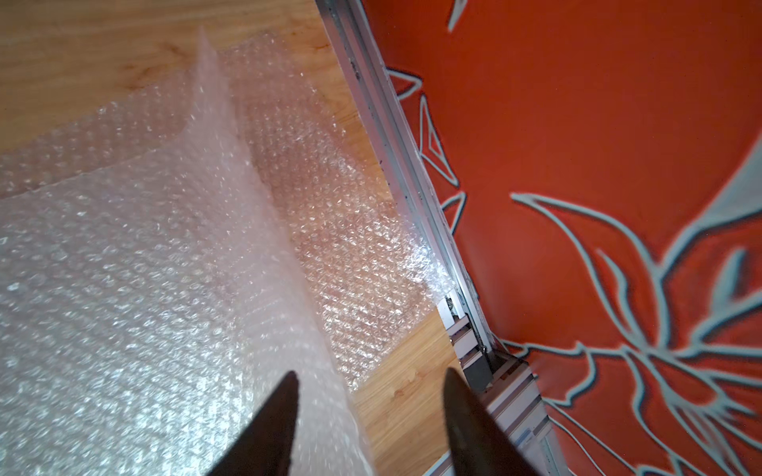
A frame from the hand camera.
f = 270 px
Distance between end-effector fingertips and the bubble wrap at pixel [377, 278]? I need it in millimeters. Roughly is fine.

173

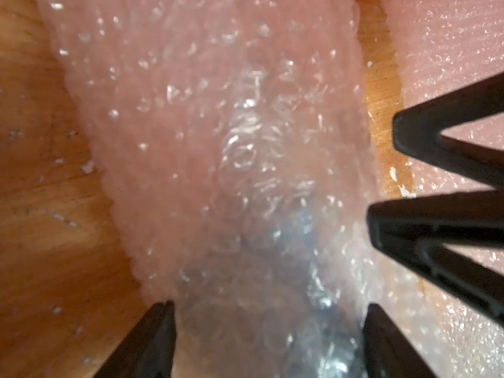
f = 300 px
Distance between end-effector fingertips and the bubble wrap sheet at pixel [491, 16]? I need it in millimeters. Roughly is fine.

304

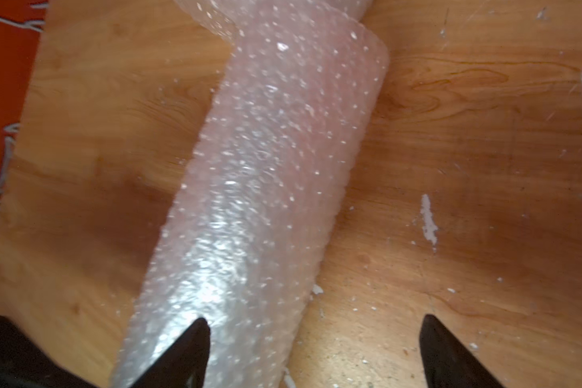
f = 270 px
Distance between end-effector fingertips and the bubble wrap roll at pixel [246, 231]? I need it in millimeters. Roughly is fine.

65

